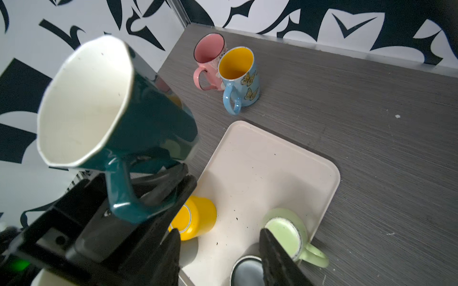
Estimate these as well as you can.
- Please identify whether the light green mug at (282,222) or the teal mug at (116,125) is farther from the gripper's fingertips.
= light green mug
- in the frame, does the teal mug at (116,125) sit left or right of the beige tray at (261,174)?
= left
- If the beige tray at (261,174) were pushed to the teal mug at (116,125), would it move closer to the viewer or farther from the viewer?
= closer
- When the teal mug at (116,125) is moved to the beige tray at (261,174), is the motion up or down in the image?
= down
